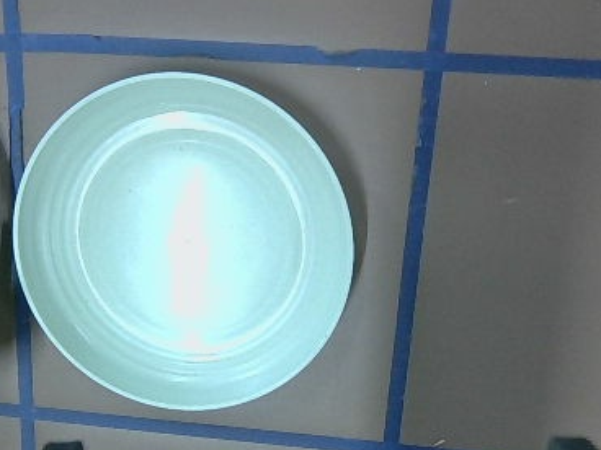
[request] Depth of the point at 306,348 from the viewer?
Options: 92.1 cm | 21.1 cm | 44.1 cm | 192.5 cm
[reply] 44.1 cm
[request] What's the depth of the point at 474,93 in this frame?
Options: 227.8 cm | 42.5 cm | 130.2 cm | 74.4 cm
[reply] 42.5 cm
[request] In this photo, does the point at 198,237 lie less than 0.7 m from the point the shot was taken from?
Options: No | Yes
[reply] Yes
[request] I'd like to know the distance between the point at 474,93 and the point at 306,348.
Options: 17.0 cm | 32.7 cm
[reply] 17.0 cm
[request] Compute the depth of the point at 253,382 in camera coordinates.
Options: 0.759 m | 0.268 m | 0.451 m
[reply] 0.451 m
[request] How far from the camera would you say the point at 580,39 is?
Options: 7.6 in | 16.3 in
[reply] 16.3 in
